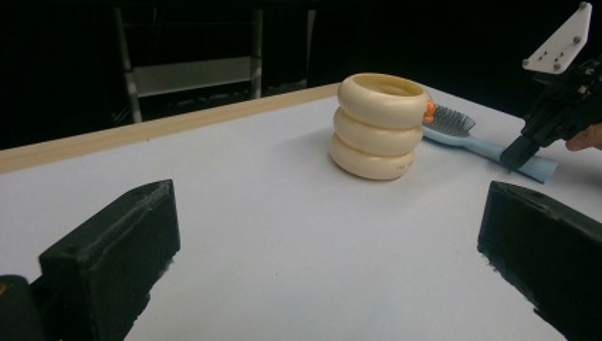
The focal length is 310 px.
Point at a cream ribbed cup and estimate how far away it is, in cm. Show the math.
Pixel: (376, 121)
Edge pixels: (334, 117), (422, 135)
Size in pixels = √((422 − 334)² + (135 − 117)²) = 90 px
True size ≈ 9.6 cm
Distance = focal length × true size ÷ size in pixels = 310 × 9.6 ÷ 90 = 33.1 cm
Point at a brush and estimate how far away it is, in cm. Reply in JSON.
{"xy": [447, 127], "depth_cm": 44.8}
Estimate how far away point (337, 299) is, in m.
0.220
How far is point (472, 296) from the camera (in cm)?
23.5
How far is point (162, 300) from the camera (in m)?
0.204
